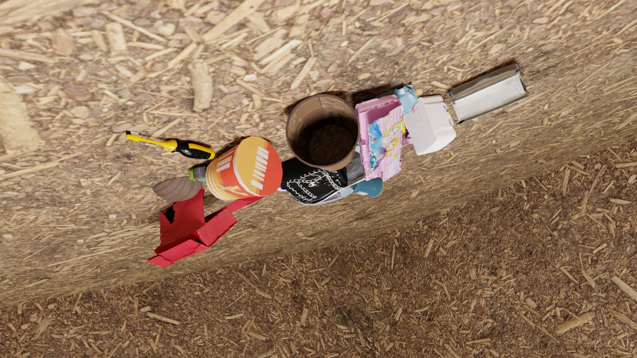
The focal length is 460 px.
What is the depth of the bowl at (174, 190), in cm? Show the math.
Edge pixels: (154, 192), (202, 183)
Actual span ≈ 11.9 cm
Span in pixels = √((202 − 154)² + (192 − 183)²) = 49 px
Distance from the camera = focal length × actual span ÷ span in pixels = 460 × 11.9 ÷ 49 = 111.7 cm
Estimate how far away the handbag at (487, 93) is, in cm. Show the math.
Edge pixels: (453, 107), (521, 78)
Actual span ≈ 15.6 cm
Span in pixels = √((521 − 453)² + (107 − 78)²) = 74 px
Distance from the camera = focal length × actual span ÷ span in pixels = 460 × 15.6 ÷ 74 = 97.0 cm
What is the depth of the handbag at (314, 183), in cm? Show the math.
Edge pixels: (283, 173), (348, 185)
Actual span ≈ 16.3 cm
Span in pixels = √((348 − 283)² + (185 − 173)²) = 66 px
Distance from the camera = focal length × actual span ÷ span in pixels = 460 × 16.3 ÷ 66 = 113.6 cm
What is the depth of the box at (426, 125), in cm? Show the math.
Edge pixels: (419, 97), (440, 149)
Actual span ≈ 12.2 cm
Span in pixels = √((440 − 419)² + (149 − 97)²) = 56 px
Distance from the camera = focal length × actual span ÷ span in pixels = 460 × 12.2 ÷ 56 = 100.2 cm
